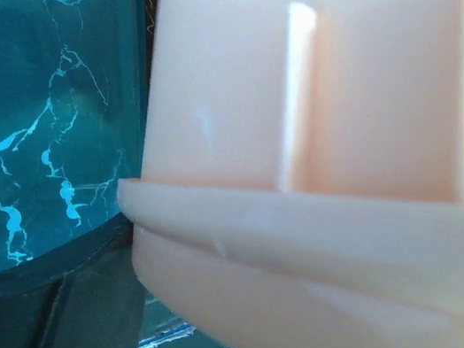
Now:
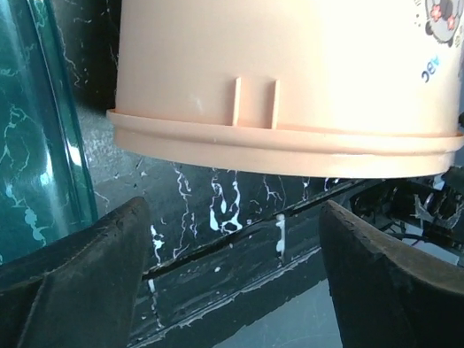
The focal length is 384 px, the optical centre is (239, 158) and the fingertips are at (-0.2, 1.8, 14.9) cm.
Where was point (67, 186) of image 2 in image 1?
[117, 158]
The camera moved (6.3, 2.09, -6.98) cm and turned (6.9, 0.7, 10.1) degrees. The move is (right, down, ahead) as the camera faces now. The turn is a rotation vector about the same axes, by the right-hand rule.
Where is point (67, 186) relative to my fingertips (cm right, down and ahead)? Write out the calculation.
Match in image 1: (117, 158)
Lens distortion: small
Without the rotation = (117, 158) rotated by (-6.9, -0.7, -10.1) degrees = (117, 227)
Disparity in x = 117 − 67 = 50 px
Pixels from centre = 117 − 239 = -122 px
Depth = (focal length × move right − pixels from centre × move ahead) ÷ disparity = (384 × 6.3 − (-122) × (-6.98)) ÷ 50 = (2419.2 − 851.56) ÷ 50 = 1567.64 ÷ 50 = 31.4 cm
Right of the camera = (x − centre x) × depth ÷ focal length = (67 − 239) × 31.4 ÷ 384 = -14.1 cm
Down from the camera = (y − centre y) × depth ÷ focal length = (186 − 158) × 31.4 ÷ 384 = 2.3 cm
From the fingertips = (right, down, depth) − fingertips = (-14.1, 2.3, 31.4) − (-0.2, 1.8, 14.9) = (-13.9, 0.5, 16.5) cm
Between the fingers? no
